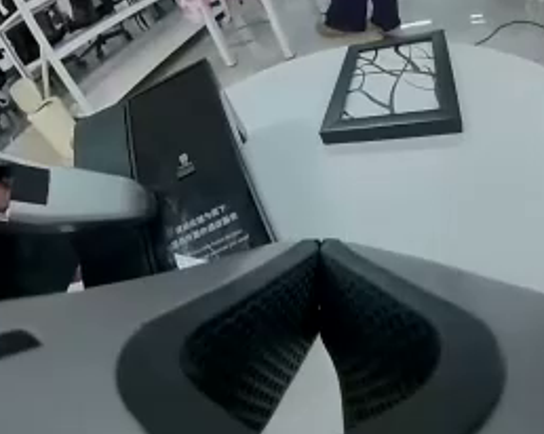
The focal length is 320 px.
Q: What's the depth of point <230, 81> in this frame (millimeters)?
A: The depth is 1933mm.
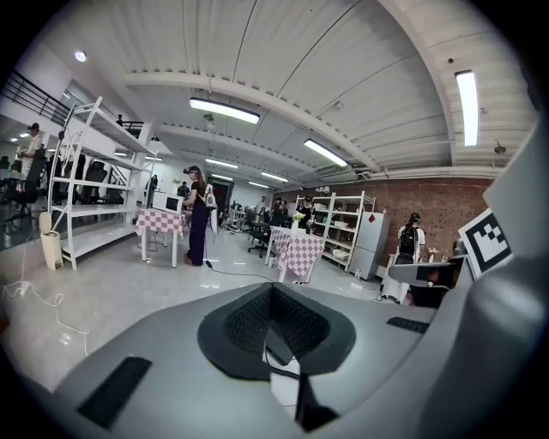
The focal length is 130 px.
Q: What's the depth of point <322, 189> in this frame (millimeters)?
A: The depth is 4120mm.
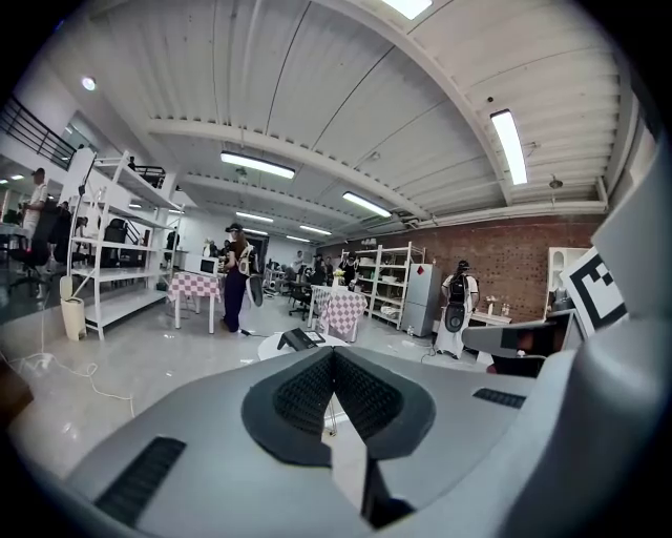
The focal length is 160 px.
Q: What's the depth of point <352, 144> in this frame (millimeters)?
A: The depth is 1903mm.
